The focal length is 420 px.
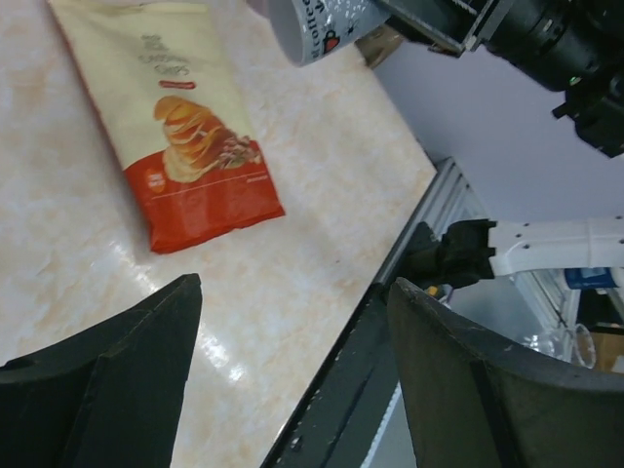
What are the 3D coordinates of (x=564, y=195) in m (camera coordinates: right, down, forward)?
(0.492, -0.075, 0.845)

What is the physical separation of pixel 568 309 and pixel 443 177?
554 millimetres

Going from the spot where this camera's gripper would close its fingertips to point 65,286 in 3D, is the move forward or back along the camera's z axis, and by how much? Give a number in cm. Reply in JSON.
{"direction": "forward", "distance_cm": 22.4}

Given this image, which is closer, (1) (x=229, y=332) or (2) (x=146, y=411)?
(2) (x=146, y=411)

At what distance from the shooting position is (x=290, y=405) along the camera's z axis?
501mm

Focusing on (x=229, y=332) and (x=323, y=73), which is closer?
(x=229, y=332)

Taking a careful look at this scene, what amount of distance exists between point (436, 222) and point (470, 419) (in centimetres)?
75.5

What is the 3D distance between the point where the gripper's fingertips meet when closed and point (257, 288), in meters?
0.370

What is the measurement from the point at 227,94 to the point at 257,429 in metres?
0.400

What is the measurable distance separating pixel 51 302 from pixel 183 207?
0.507 feet

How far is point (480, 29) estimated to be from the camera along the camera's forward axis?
0.974ft

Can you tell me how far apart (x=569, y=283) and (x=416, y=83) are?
676mm

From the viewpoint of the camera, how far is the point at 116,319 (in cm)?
9.9

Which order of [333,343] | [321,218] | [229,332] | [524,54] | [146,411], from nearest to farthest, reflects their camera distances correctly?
[146,411] → [524,54] → [229,332] → [333,343] → [321,218]

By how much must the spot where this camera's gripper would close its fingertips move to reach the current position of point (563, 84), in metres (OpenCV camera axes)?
(0.211, -0.141, 0.201)

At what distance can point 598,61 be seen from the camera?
1.081 ft

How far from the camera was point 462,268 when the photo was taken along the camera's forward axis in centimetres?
61.6

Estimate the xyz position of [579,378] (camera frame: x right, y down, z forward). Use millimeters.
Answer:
(42, 23, 68)

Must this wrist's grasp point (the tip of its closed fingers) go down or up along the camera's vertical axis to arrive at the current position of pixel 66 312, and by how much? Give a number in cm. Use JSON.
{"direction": "down", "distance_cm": 5.2}

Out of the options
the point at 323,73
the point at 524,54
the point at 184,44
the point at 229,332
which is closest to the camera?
the point at 524,54

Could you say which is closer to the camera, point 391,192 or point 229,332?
point 229,332

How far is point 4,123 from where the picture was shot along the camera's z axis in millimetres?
370

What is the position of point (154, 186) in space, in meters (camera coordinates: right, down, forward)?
(-0.162, -0.049, 0.424)

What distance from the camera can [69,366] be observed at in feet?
0.228

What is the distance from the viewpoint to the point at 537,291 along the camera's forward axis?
1.021m

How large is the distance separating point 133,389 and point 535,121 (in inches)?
33.94

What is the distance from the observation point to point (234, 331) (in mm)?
477
